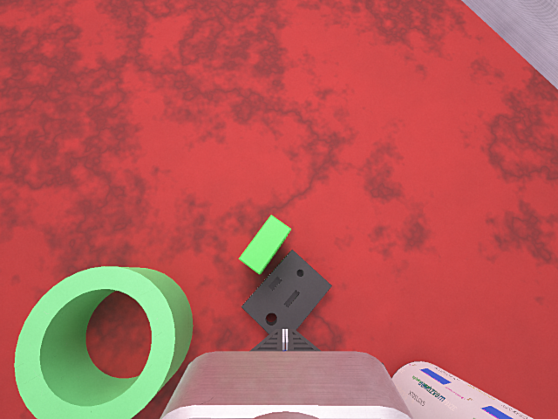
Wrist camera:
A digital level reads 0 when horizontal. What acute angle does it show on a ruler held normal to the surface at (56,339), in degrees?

0

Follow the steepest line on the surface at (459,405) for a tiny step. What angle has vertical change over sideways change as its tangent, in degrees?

90

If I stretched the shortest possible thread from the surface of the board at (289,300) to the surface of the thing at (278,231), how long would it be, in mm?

6

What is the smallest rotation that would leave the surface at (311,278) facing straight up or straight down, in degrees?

0

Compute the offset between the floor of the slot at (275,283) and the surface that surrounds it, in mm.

3

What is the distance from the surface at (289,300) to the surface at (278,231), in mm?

74

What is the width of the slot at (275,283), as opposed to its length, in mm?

6

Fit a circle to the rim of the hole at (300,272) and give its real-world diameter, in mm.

7

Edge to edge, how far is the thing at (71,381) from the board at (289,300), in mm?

46

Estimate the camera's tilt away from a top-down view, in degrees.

14

